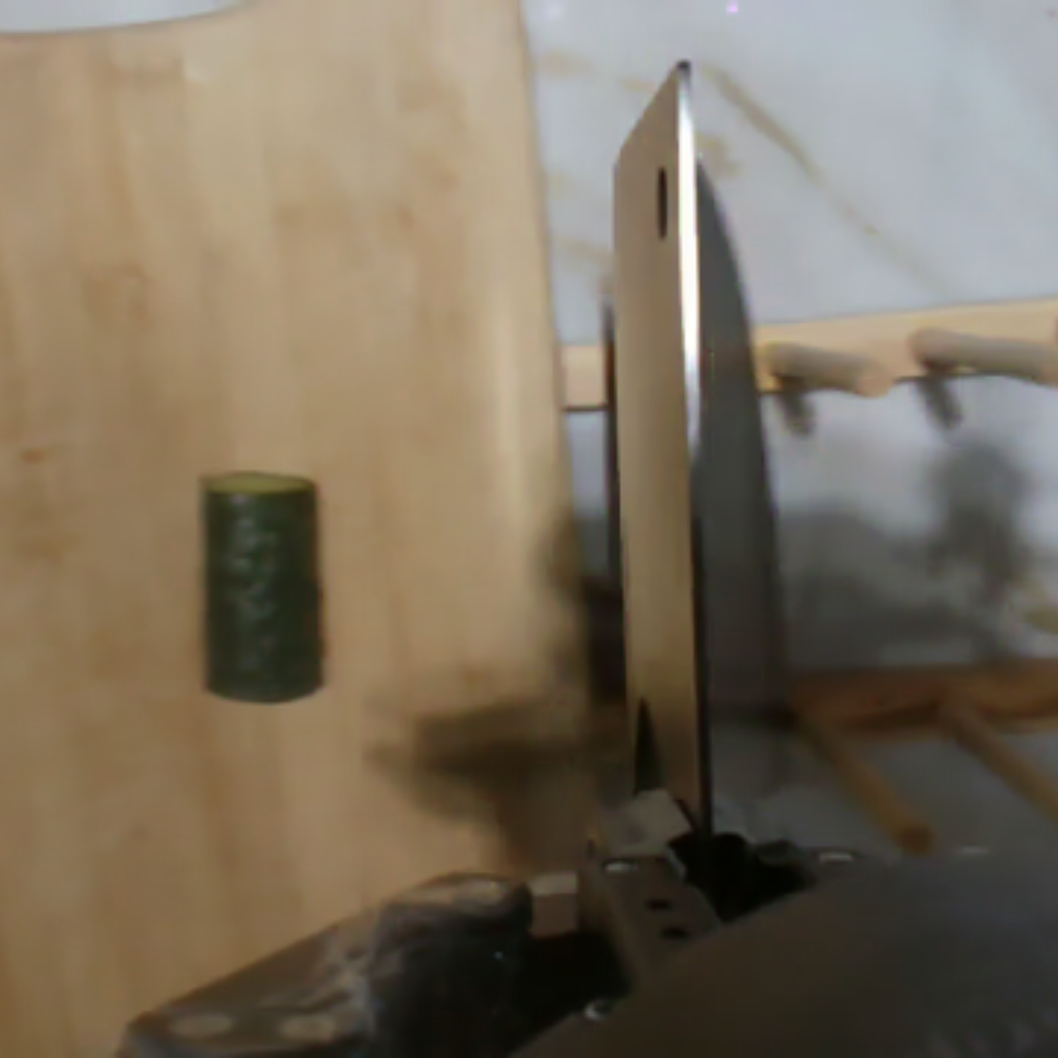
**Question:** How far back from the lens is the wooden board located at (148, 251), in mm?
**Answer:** 388 mm

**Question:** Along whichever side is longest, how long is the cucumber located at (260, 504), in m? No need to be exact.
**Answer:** 0.06 m

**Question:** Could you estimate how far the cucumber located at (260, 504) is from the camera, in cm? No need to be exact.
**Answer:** 37 cm

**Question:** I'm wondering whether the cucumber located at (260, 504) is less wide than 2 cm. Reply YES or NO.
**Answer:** NO

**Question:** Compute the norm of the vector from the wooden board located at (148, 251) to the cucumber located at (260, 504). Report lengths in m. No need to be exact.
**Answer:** 0.08 m

